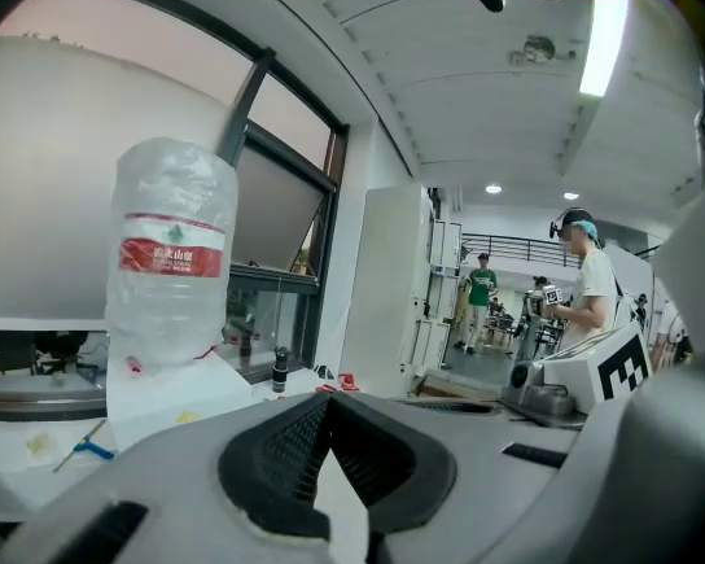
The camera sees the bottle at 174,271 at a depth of 25.7 cm.
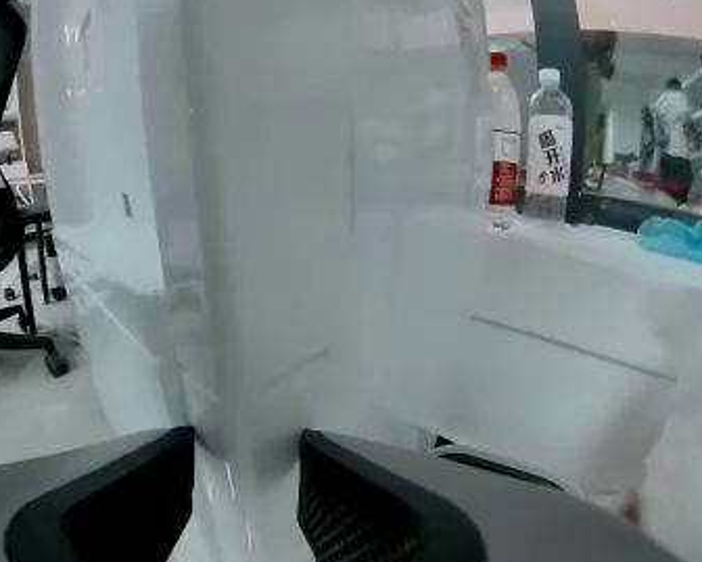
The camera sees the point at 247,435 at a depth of 8.7 cm.
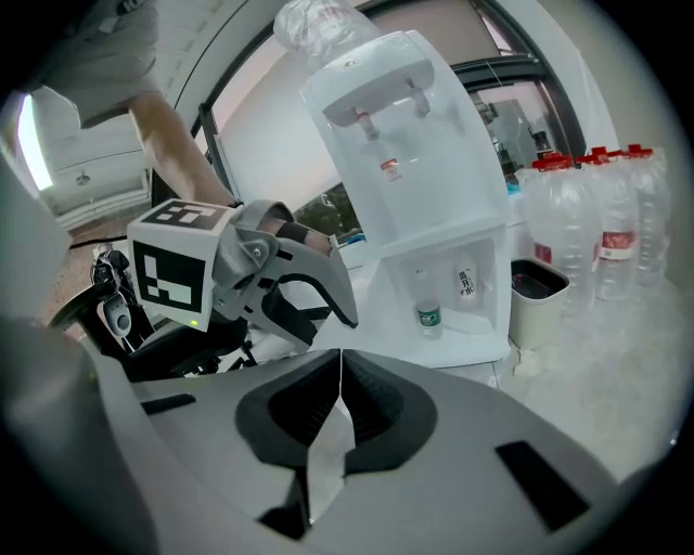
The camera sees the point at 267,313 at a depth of 12.9 cm.
